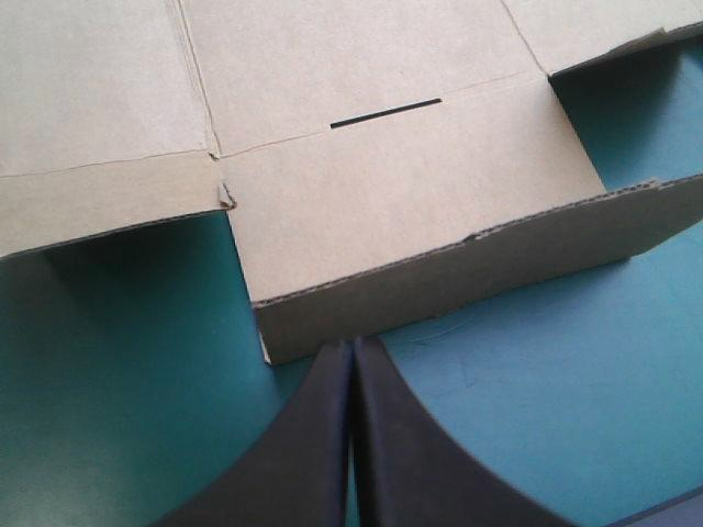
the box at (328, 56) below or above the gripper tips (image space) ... above
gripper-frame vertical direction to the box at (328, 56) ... up
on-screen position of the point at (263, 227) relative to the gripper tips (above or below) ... above
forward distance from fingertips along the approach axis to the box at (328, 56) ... 20.7 centimetres
